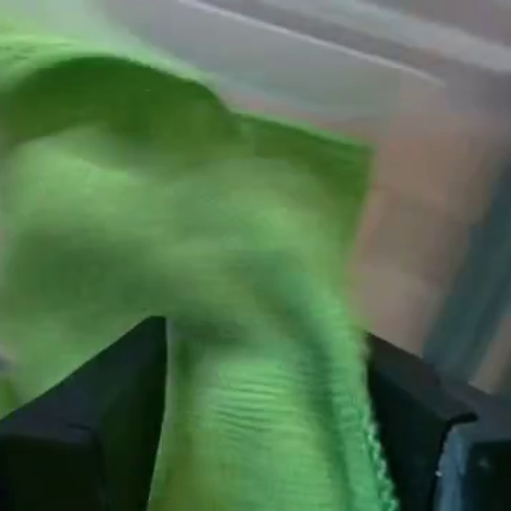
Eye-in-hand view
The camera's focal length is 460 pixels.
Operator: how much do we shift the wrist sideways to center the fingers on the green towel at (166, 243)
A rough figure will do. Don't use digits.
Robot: Left twenty millimetres
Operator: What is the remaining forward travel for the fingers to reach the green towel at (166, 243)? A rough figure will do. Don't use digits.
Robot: Twelve millimetres
